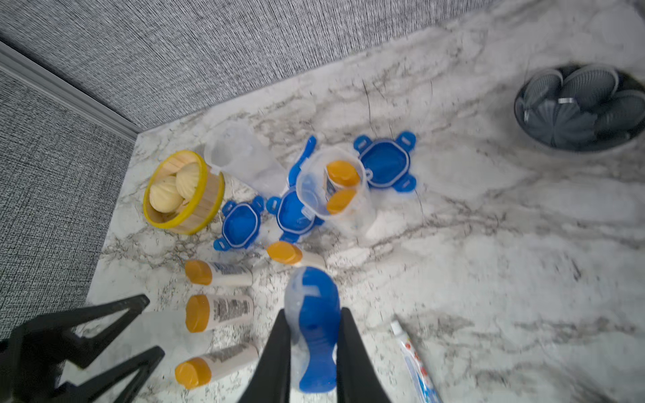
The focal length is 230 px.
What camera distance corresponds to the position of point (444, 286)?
0.990ft

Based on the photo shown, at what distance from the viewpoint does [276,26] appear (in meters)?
0.468

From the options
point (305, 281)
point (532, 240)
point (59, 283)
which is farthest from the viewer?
point (59, 283)

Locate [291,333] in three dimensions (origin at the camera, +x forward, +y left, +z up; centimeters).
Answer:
(8.5, 0.9, -4.8)

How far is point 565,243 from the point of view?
0.273 meters

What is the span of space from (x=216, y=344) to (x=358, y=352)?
42.1cm

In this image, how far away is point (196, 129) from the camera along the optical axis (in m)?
0.639

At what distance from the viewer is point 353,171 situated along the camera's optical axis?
0.269m

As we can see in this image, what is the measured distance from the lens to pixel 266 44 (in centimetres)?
49.9

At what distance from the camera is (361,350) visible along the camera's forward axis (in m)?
0.070

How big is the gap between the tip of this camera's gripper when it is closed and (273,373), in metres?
0.035

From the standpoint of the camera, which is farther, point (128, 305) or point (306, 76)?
point (306, 76)

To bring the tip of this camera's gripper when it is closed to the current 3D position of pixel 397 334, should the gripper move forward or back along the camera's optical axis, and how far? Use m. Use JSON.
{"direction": "forward", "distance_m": 0.206}

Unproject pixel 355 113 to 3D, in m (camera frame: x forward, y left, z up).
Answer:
(0.462, -0.084, 0.157)

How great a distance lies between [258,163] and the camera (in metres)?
0.361

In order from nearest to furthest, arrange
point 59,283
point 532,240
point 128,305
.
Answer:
point 128,305 < point 532,240 < point 59,283

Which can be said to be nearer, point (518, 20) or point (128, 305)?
point (128, 305)

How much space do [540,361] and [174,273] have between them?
1.960 ft

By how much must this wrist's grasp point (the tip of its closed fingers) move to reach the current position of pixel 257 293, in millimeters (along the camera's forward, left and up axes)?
(302, 100, -111)

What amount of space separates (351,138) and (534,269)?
0.320m

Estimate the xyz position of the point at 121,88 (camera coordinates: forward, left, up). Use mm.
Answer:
(628, 538, 278)

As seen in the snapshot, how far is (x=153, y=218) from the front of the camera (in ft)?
1.569

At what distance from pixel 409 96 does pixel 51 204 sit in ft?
2.901

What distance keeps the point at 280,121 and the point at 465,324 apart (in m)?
0.482

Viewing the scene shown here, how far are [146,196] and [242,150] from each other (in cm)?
30.6

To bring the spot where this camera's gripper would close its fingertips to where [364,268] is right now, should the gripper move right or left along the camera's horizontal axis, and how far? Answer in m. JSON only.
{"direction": "right", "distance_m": 0.078}

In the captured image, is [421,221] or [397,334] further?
[421,221]
